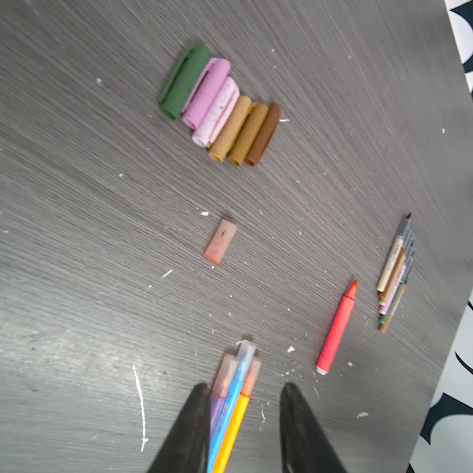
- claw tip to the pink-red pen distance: 30.1cm
